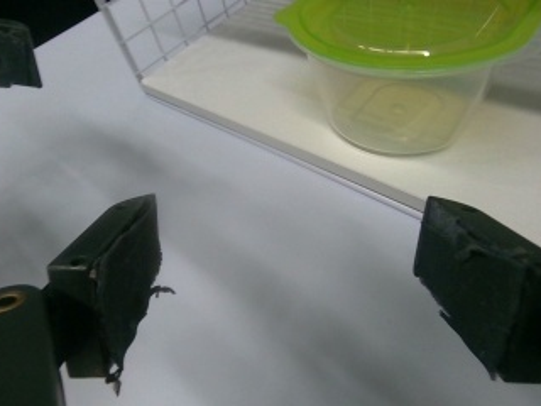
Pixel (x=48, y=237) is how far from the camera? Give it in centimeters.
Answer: 21.4
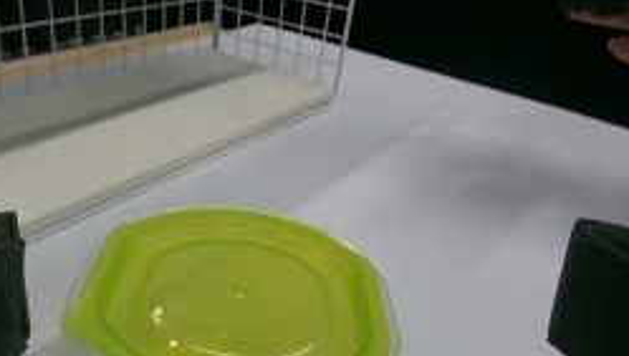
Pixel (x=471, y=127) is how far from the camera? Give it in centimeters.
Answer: 55.4
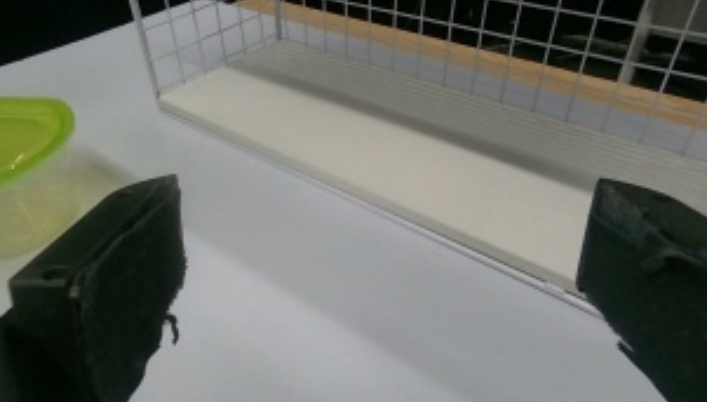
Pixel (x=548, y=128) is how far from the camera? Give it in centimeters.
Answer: 37.8
